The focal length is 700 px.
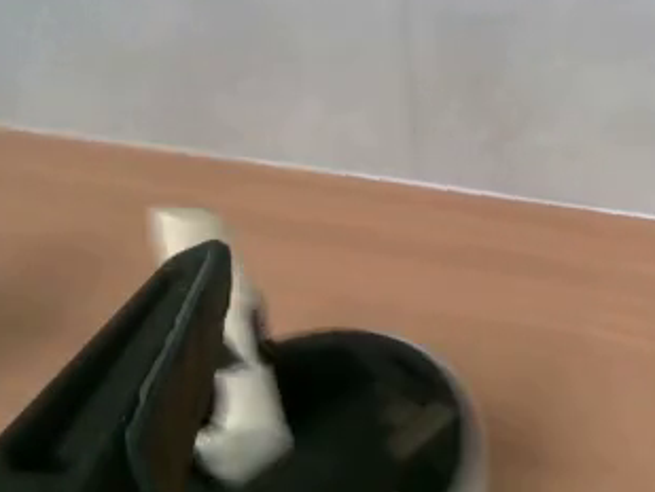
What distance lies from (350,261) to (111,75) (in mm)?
433

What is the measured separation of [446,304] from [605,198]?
215mm

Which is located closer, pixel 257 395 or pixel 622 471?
pixel 257 395

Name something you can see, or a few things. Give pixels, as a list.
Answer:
- utensil (227,391)

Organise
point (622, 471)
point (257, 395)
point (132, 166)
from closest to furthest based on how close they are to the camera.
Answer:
point (257, 395) → point (622, 471) → point (132, 166)

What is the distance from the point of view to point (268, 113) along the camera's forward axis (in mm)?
874

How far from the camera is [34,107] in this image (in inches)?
42.43

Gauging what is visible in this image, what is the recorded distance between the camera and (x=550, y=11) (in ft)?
2.102

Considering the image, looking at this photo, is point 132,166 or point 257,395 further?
point 132,166

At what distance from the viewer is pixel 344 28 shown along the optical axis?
29.85 inches

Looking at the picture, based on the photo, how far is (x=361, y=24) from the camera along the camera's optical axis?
745mm

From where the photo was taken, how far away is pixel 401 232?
770 mm

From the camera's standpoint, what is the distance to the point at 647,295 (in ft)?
2.061

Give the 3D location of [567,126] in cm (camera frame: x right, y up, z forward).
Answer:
(24.9, 12.5, 69.5)

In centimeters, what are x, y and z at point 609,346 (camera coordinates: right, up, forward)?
(26.0, -9.3, 60.3)

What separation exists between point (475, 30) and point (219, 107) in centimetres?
35.9

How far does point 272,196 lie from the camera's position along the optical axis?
0.873 meters

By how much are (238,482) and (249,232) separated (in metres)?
0.515
